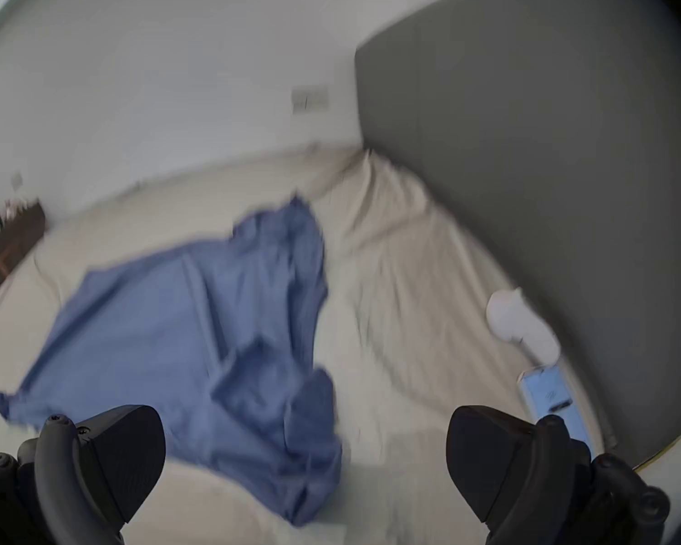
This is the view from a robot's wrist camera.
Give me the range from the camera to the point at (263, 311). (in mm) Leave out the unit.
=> 363
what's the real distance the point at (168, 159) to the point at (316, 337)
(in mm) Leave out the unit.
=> 1422
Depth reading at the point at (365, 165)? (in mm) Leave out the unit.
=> 938
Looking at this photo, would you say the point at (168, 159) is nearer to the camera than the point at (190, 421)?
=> No
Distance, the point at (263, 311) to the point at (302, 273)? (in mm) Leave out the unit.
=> 99
